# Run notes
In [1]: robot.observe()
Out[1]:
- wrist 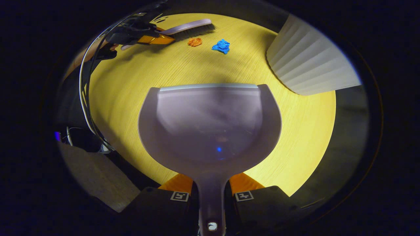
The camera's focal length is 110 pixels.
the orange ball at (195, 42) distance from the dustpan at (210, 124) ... 0.266m
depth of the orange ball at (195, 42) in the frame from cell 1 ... 0.213m
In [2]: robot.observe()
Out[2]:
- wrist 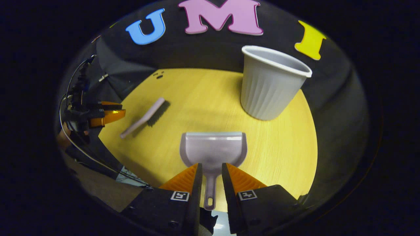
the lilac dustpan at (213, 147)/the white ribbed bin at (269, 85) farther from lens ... the lilac dustpan
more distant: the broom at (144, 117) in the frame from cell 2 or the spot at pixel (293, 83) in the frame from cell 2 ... the broom at (144, 117) in the frame from cell 2
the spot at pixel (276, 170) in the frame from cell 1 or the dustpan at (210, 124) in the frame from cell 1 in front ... the dustpan at (210, 124) in the frame from cell 1
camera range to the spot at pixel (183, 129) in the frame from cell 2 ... 0.354m
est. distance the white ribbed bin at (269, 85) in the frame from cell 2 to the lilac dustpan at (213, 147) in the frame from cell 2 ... 0.251m
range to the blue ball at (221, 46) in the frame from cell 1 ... 0.201m
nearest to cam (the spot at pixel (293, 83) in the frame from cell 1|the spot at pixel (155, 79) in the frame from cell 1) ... the spot at pixel (293, 83) in the frame from cell 1
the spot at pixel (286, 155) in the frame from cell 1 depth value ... 0.206m
